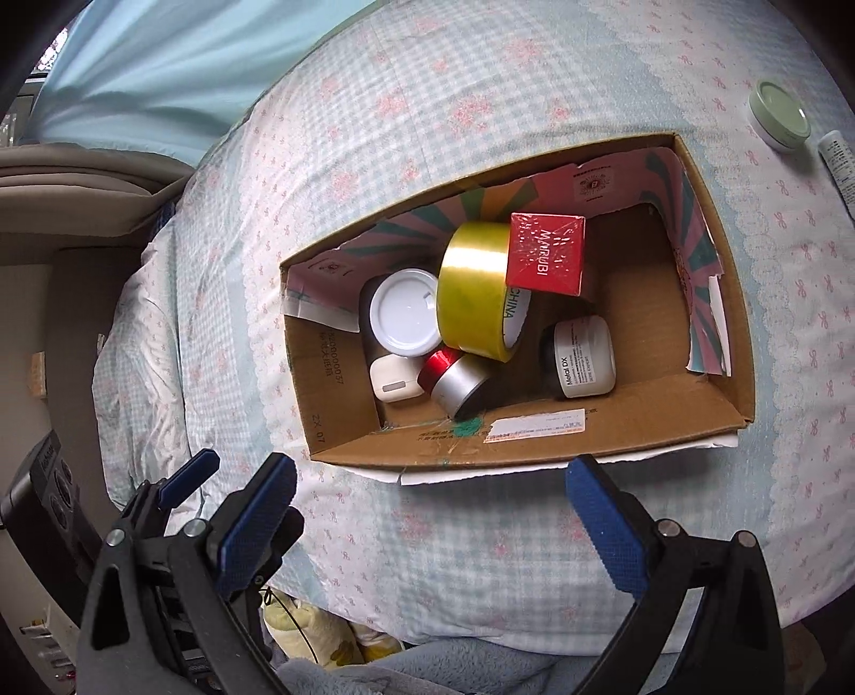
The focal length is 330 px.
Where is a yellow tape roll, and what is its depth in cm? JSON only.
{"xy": [479, 315], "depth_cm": 18.8}
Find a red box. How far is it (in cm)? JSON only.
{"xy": [548, 245], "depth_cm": 14.8}
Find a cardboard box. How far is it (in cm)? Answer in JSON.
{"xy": [660, 404], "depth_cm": 16.4}
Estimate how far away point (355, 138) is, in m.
0.322
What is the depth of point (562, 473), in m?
0.249
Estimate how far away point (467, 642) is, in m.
0.290
